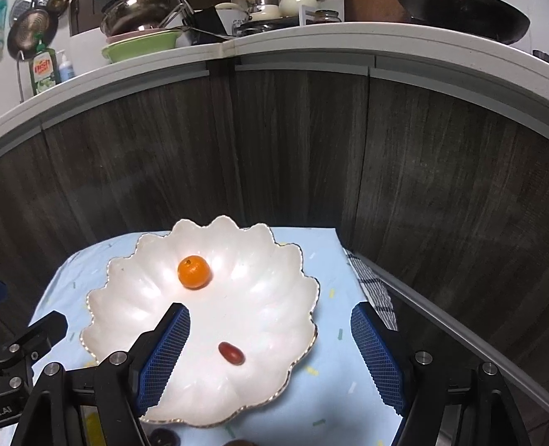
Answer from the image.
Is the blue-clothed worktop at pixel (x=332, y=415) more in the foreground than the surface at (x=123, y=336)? yes
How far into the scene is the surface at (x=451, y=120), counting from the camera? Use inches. 8.9 inches
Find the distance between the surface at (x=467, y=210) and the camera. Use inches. 9.9 inches
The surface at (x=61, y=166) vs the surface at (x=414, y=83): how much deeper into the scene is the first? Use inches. 5.5 inches
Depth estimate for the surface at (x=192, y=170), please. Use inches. 23.8 inches
